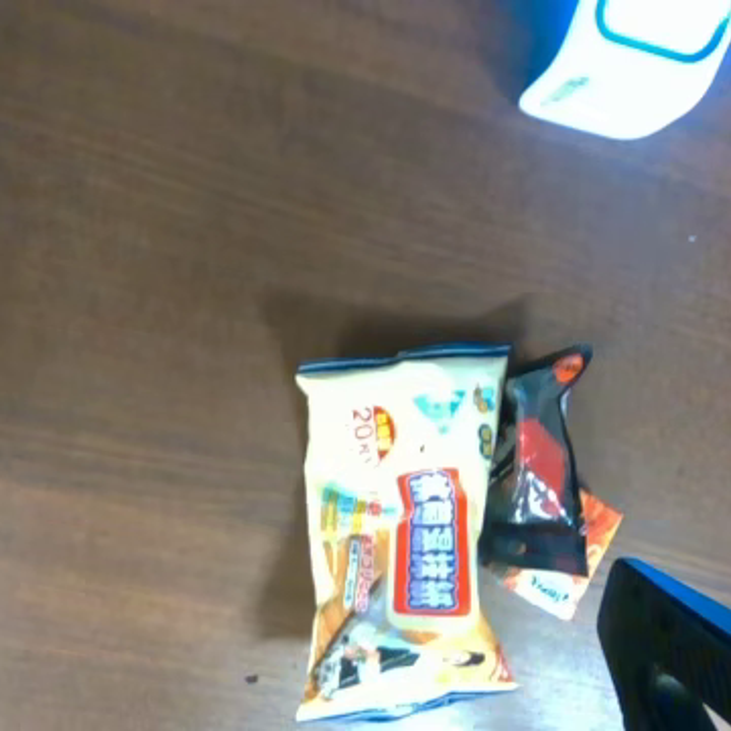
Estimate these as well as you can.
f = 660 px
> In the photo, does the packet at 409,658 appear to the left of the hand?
No.
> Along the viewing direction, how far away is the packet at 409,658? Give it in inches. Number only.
14.3
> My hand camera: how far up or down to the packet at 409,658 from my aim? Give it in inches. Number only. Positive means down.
+9.1
